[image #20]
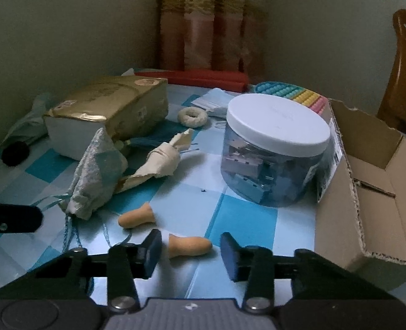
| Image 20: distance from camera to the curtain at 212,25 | 19.3 inches |
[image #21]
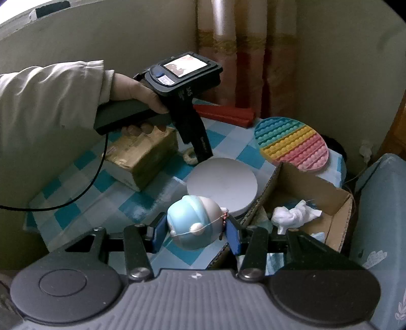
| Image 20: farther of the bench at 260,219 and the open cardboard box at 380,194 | The open cardboard box |
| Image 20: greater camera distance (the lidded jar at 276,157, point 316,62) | Point 316,62 |
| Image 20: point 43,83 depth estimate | 11.9 inches |
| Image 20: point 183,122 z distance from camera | 11.6 inches |
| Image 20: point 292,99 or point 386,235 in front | Point 386,235 |
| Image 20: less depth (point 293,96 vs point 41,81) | Point 41,81 |
